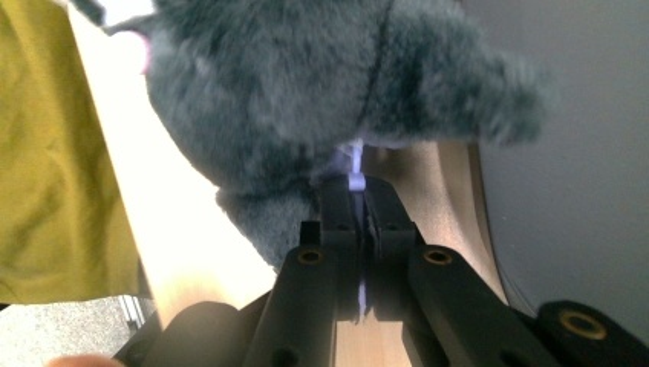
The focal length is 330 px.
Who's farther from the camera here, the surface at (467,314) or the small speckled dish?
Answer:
I can't tell, because I don't see any small speckled dish.
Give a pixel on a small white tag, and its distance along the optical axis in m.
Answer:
(355,182), 0.096 m
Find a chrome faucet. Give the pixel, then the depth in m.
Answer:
I don't see a chrome faucet.
